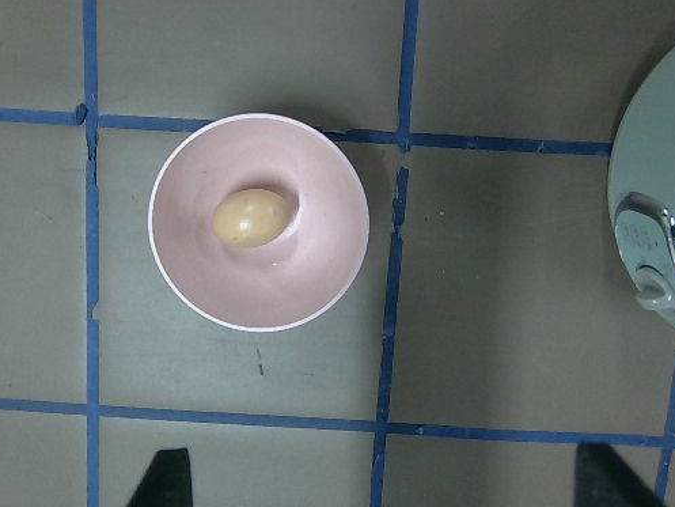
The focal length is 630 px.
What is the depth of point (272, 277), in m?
0.485
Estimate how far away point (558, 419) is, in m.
0.518
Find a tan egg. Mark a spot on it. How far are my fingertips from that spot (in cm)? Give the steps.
Where the fingertips would meet: pixel (378, 463), depth ≈ 16.0 cm
Tan egg: pixel (251, 218), depth ≈ 45.4 cm
Forward = object depth - fingertip depth = 45.4 - 16.0 = 29.4 cm
Right of the fingertips ≈ -6.8 cm
Down from the fingertips ≈ -7.1 cm
Distance = √(forward² + right² + down²) = √(29.4² + (-6.8)² + (-7.1)²) = 31.0 cm
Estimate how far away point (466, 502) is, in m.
0.532
